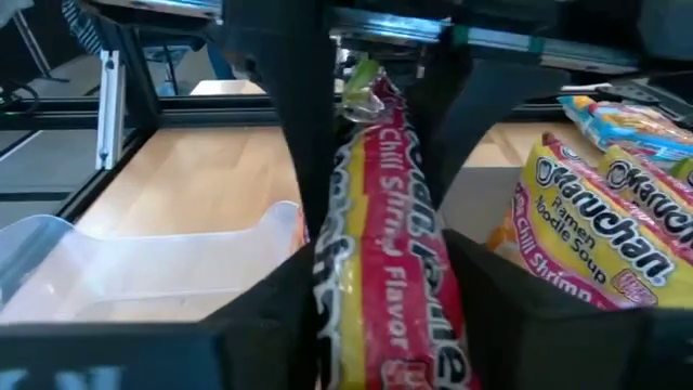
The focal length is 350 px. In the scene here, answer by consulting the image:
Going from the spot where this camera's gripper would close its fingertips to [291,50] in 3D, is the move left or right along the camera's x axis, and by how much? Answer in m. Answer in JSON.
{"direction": "left", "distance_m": 0.024}

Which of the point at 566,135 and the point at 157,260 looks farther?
the point at 566,135

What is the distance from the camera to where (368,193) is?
87 millimetres

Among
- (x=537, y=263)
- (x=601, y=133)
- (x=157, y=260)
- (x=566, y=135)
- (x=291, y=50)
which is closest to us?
(x=291, y=50)

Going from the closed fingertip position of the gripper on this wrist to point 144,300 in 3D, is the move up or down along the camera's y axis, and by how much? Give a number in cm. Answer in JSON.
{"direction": "down", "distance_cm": 6.5}

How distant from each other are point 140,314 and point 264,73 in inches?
9.81

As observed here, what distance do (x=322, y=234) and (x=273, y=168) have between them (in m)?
0.343

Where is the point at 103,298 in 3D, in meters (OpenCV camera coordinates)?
(-0.191, 0.082, 0.275)

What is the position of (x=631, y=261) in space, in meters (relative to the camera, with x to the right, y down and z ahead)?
(0.146, 0.034, 0.177)

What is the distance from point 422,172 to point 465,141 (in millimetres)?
20

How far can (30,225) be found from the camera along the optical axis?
0.741 feet

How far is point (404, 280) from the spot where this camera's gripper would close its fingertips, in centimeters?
3.8

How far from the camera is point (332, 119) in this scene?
3.96 inches

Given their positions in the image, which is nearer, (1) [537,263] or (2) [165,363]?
(2) [165,363]

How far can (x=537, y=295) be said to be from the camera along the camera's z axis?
0.066 meters

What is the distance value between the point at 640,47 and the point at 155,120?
1.774ft

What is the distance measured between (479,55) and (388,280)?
62 millimetres

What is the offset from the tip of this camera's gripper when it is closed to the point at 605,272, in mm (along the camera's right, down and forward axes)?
(130, 24, 79)

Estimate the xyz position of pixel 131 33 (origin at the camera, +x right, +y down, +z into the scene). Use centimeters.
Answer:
(-26.8, -20.2, 43.5)

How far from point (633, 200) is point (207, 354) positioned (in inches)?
10.52

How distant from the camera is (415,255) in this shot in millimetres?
76

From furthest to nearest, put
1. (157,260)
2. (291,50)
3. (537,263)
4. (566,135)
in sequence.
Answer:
(566,135) > (157,260) > (537,263) > (291,50)

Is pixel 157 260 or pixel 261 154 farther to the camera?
pixel 261 154

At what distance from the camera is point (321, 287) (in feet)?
0.248

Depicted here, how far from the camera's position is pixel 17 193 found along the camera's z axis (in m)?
1.726

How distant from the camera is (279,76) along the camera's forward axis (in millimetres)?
92

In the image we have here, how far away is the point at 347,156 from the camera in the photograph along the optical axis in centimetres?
10.0
